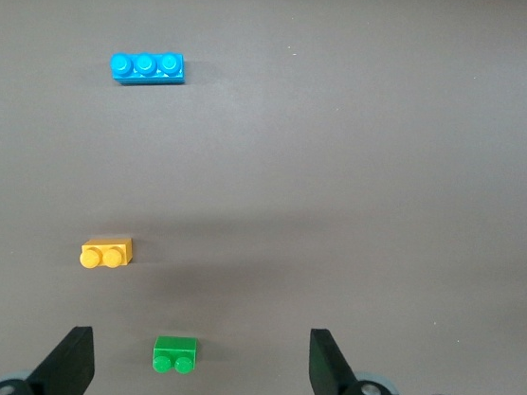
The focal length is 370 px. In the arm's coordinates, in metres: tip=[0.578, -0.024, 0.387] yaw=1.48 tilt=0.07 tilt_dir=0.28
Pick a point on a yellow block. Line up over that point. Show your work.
Yellow block: at (107, 253)
Going straight down, the gripper lands at: (212, 198)
Offset right in the picture: about -0.146 m
Offset up in the picture: about -0.063 m
Picture right, in the arm's axes = (cos(yaw), sin(yaw)) = (cos(1.48), sin(1.48)) = (0.091, 0.996)
Picture up, in the arm's axes = (-sin(yaw), cos(yaw)) = (-0.996, 0.091)
Move = offset right * picture right + offset up * picture up = -0.146 * (0.091, 0.996) + (-0.063) * (-0.996, 0.091) = (0.049, -0.151) m
Target = tip + move = (0.578, -0.024) + (0.049, -0.151) = (0.627, -0.175) m
Length of the move = sqrt(0.049^2 + (-0.151)^2) = 0.159 m
Lined up before moving (within 0.02 m)? 0.159 >= 0.02, so no
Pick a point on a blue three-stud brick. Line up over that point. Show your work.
Blue three-stud brick: at (147, 68)
Going straight down, the gripper lands at: (212, 198)
Offset right in the picture: about -0.080 m
Offset up in the picture: about 0.182 m
Picture right, in the arm's axes = (cos(yaw), sin(yaw)) = (cos(1.48), sin(1.48)) = (0.091, 0.996)
Picture up, in the arm's axes = (-sin(yaw), cos(yaw)) = (-0.996, 0.091)
Move = offset right * picture right + offset up * picture up = -0.080 * (0.091, 0.996) + 0.182 * (-0.996, 0.091) = (-0.189, -0.063) m
Target = tip + move = (0.578, -0.024) + (-0.189, -0.063) = (0.389, -0.087) m
Length of the move = sqrt((-0.189)^2 + (-0.063)^2) = 0.199 m
Lined up before moving (within 0.02 m)? 0.199 >= 0.02, so no
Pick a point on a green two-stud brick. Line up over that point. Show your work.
Green two-stud brick: at (175, 353)
Going straight down, the gripper lands at: (212, 198)
Offset right in the picture: about -0.062 m
Offset up in the picture: about -0.228 m
Picture right, in the arm's axes = (cos(yaw), sin(yaw)) = (cos(1.48), sin(1.48)) = (0.091, 0.996)
Picture up, in the arm's axes = (-sin(yaw), cos(yaw)) = (-0.996, 0.091)
Move = offset right * picture right + offset up * picture up = -0.062 * (0.091, 0.996) + (-0.228) * (-0.996, 0.091) = (0.221, -0.083) m
Target = tip + move = (0.578, -0.024) + (0.221, -0.083) = (0.799, -0.107) m
Length of the move = sqrt(0.221^2 + (-0.083)^2) = 0.236 m
Lined up before moving (within 0.02 m)? 0.236 >= 0.02, so no
